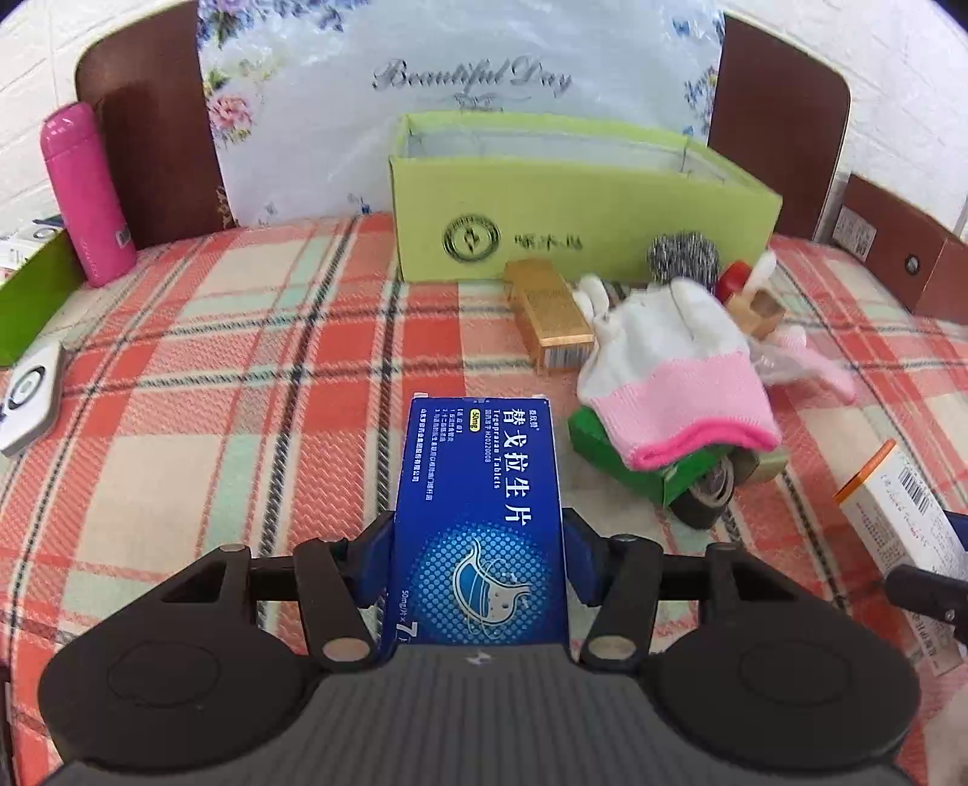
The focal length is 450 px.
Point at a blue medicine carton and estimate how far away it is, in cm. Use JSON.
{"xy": [478, 558], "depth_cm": 12.7}
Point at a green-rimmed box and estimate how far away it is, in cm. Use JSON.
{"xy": [489, 189], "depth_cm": 24.1}
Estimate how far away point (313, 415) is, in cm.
21.4
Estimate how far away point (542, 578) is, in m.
0.123
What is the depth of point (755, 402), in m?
0.152
